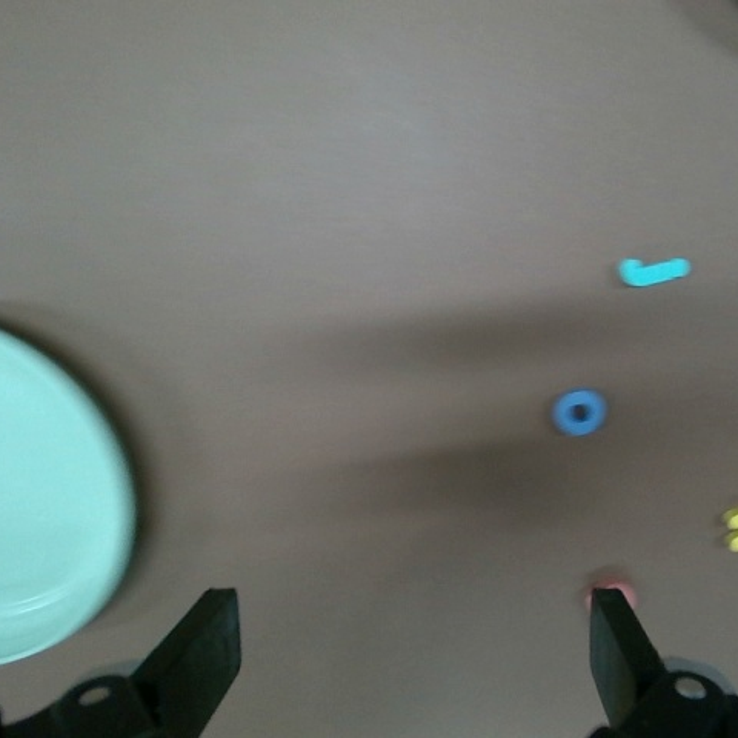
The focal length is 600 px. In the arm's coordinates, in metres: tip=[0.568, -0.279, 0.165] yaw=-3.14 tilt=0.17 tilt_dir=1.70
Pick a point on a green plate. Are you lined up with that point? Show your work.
Green plate: at (19, 492)
Spot straight below the gripper: (427, 409)
Gap right in the image: about -0.225 m
Gap up in the image: about -0.040 m
Image right, in the arm's axes = (cos(yaw), sin(yaw)) = (cos(-3.14), sin(-3.14)) = (-1.000, -0.002)
Image up, in the arm's axes = (-sin(yaw), cos(yaw)) = (0.002, -1.000)
Move = gap right * image right + gap up * image up = -0.225 * (-1.000, -0.002) + (-0.040) * (0.002, -1.000) = (0.225, 0.040) m
Target = tip + move = (0.568, -0.279) + (0.225, 0.040) = (0.793, -0.239) m
Distance to move = sqrt(0.225^2 + 0.040^2) = 0.229 m
Lined up (within 0.02 m)? 0.229 >= 0.02, so no
